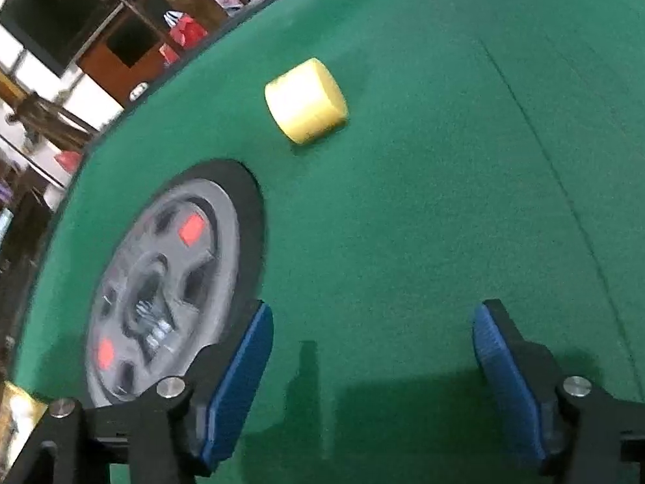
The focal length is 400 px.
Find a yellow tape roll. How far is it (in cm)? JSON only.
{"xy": [306, 100], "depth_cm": 20.8}
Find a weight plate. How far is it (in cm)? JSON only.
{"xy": [168, 282], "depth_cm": 23.5}
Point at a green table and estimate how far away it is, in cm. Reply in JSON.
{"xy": [571, 152], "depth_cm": 14.4}
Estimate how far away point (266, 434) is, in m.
0.143
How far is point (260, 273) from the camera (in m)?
0.196
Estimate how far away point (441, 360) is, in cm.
12.8
